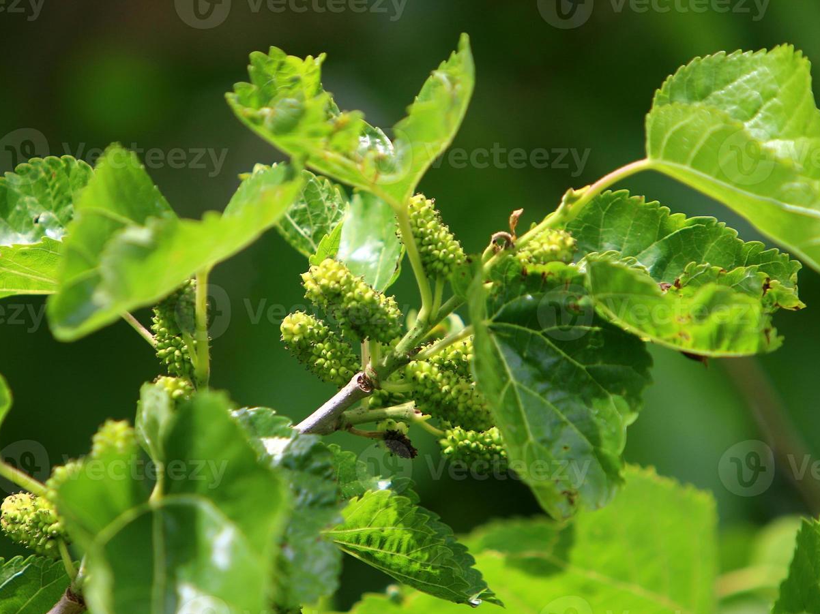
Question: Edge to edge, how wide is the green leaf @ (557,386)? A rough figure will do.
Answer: 0.04 meters.

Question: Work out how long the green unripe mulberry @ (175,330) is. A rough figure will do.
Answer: 0.02 meters.

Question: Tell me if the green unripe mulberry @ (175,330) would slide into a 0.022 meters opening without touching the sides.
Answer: Yep.

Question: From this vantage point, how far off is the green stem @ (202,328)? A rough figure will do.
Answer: 0.31 meters.

